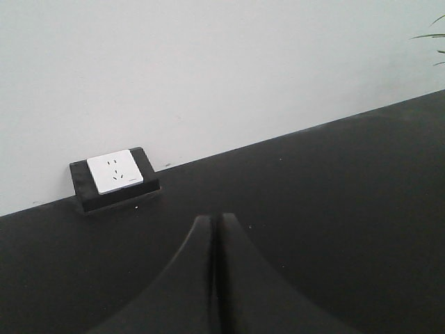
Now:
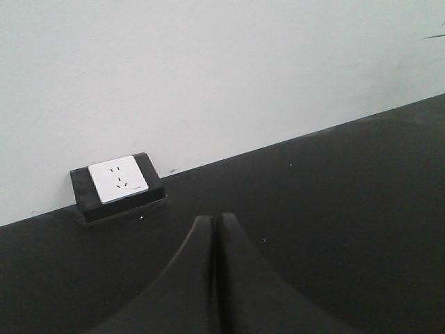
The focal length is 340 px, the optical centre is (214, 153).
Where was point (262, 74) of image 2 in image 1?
[254, 73]
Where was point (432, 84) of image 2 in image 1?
[423, 83]
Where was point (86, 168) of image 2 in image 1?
[85, 161]
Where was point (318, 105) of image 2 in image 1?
[309, 103]
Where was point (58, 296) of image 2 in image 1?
[58, 277]
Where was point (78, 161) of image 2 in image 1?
[77, 154]
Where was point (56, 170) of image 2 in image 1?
[56, 163]
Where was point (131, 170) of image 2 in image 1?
[127, 163]
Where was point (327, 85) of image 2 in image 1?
[319, 84]
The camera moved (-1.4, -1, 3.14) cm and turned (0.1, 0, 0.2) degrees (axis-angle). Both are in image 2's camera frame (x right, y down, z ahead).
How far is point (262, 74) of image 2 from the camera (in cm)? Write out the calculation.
Same point in image 1: (254, 73)
Lens distortion: small
Corrected for the turn = (254, 73) rotated by (-0.1, 0, -0.2) degrees = (254, 73)
Shift in x = 254 - 262 = -8 px, too small to triangulate
Depth ~ 79.5 cm
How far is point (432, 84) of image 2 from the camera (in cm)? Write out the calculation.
Same point in image 1: (423, 83)
Lens distortion: small
Corrected for the turn = (423, 83) rotated by (-0.1, 0, -0.2) degrees = (423, 83)
Shift in x = 423 - 432 = -9 px, too small to triangulate
Depth ~ 116.9 cm
